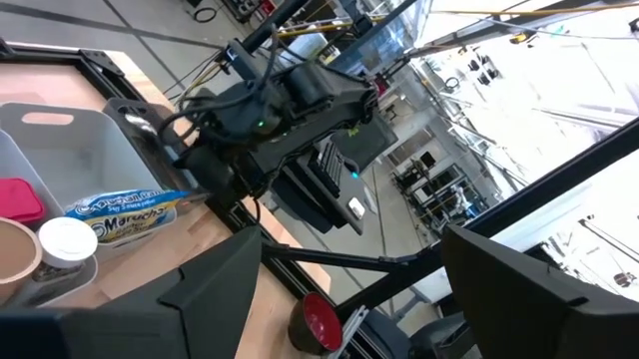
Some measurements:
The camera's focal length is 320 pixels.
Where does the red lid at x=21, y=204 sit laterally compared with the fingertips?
Compared with the fingertips, the red lid at x=21, y=204 sits off to the side by 11 inches left.
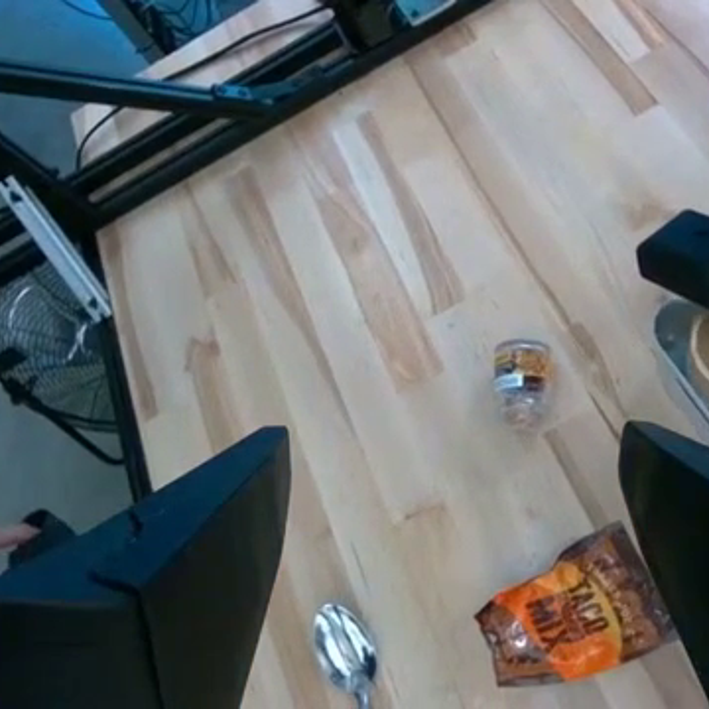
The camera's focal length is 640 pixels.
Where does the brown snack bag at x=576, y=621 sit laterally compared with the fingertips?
Compared with the fingertips, the brown snack bag at x=576, y=621 sits off to the side by 4 inches right.
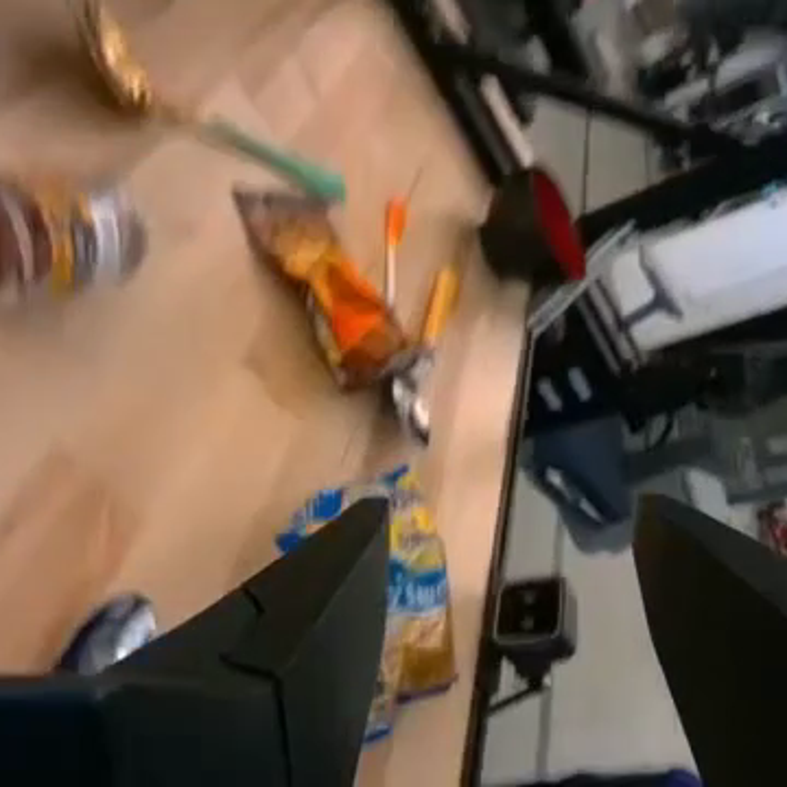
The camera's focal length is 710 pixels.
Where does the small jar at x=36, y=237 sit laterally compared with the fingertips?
Compared with the fingertips, the small jar at x=36, y=237 sits off to the side by 5 inches left.
